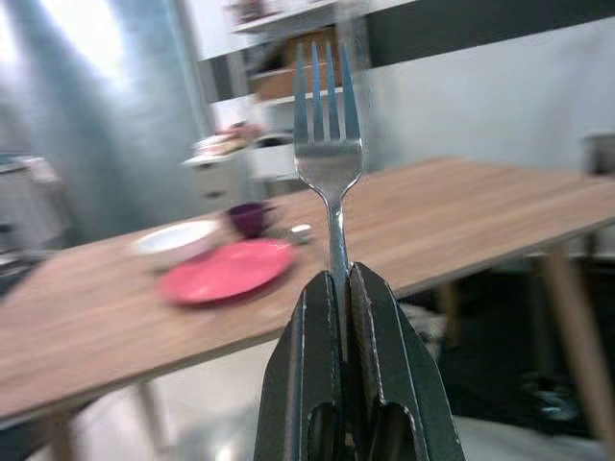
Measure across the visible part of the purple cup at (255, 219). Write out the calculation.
Physical size ≈ 8.4 cm
Edges: (231, 219), (273, 219)
Size in pixels = 273 - 231 = 42 px
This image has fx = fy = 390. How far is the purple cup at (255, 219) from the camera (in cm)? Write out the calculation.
Depth = focal length · physical size / size in pixels = 390 · 8.4 / 42 = 78.0 cm
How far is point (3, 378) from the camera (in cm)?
47.1
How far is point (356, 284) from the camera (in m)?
0.089
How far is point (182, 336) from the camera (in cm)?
47.5
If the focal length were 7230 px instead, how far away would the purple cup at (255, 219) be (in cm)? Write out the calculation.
Depth = focal length · physical size / size in pixels = 7230 · 8.4 / 42 = 1446.0 cm
